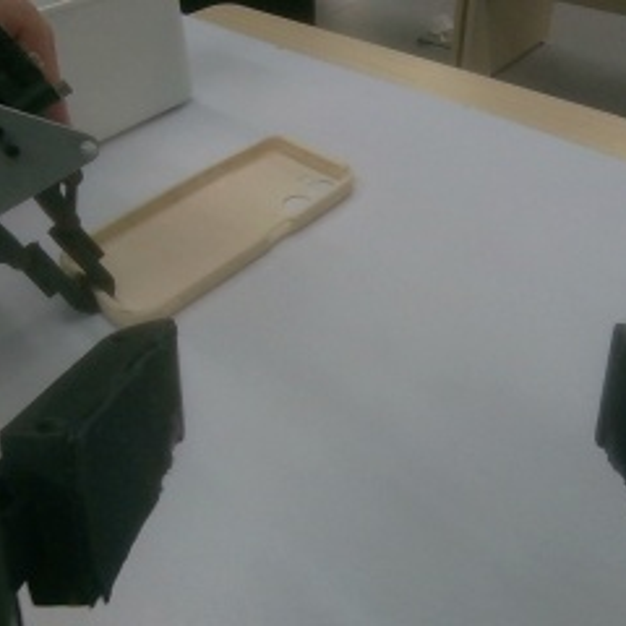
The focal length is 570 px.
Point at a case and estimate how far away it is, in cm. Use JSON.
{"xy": [217, 223], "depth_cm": 33.7}
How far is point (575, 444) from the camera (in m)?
0.23
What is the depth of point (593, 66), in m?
2.03
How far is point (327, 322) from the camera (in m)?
0.28
